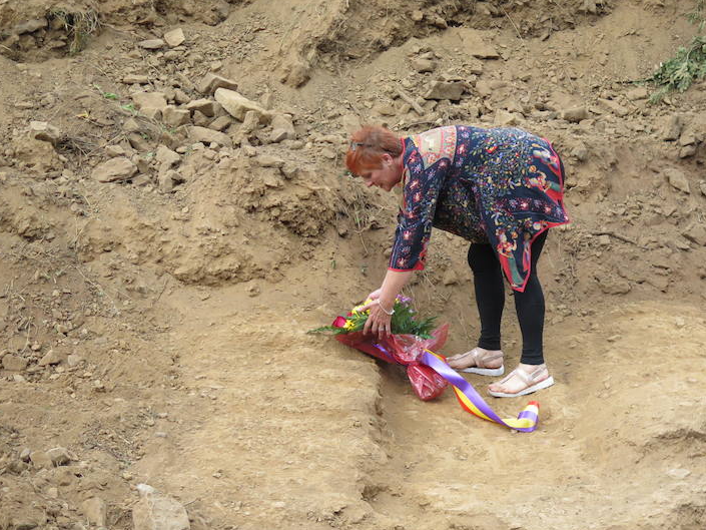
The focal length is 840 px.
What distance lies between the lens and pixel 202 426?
3597 mm

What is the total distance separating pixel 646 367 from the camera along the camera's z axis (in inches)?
168

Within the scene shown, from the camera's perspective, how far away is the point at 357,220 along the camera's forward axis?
493 centimetres

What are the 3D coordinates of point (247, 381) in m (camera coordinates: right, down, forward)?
(-0.49, 0.54, 3.92)

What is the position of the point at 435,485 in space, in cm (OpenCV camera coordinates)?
(33, 89, 338)

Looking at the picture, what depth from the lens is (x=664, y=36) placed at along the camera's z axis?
248 inches

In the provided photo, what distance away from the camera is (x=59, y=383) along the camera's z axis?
145 inches

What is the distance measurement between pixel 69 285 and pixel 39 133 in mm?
1048

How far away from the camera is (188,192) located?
4692 mm

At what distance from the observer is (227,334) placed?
165 inches

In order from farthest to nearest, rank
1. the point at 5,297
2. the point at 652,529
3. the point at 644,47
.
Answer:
the point at 644,47
the point at 5,297
the point at 652,529

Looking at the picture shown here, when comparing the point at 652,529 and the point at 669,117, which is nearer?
the point at 652,529

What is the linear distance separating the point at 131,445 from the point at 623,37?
482 centimetres

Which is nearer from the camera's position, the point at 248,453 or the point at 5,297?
the point at 248,453

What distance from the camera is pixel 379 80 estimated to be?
592 cm

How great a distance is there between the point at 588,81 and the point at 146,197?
3.36 m

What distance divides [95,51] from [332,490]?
3697mm

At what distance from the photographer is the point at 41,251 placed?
4316 millimetres

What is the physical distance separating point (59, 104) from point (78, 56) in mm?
596

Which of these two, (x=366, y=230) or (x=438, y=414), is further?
(x=366, y=230)

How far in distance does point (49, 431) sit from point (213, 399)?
0.75 metres

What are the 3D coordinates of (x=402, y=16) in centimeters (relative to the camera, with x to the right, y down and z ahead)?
(36, -181, 617)

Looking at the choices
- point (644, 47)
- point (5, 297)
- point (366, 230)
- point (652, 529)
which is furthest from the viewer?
point (644, 47)
